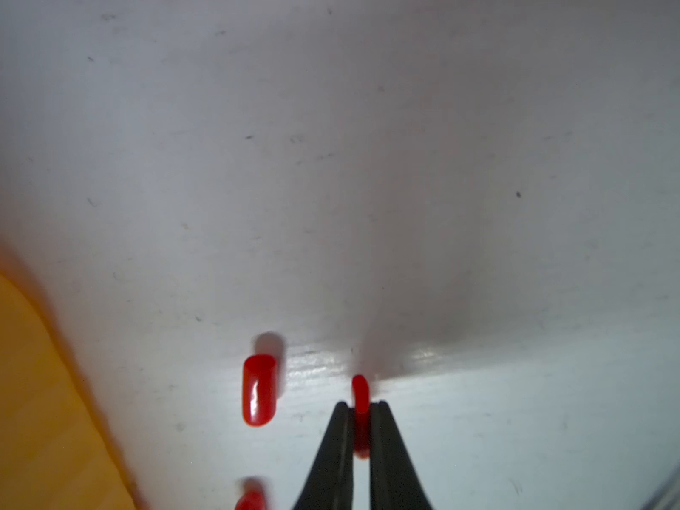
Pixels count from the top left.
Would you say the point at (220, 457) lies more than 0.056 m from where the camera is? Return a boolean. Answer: True
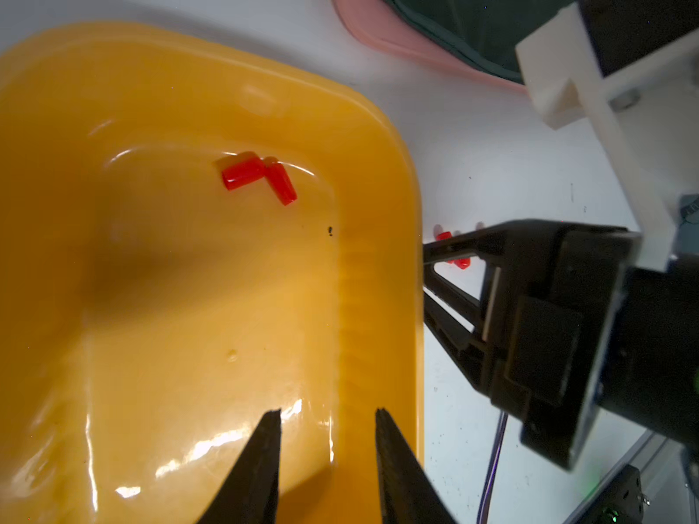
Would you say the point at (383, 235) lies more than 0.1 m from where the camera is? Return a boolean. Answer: True
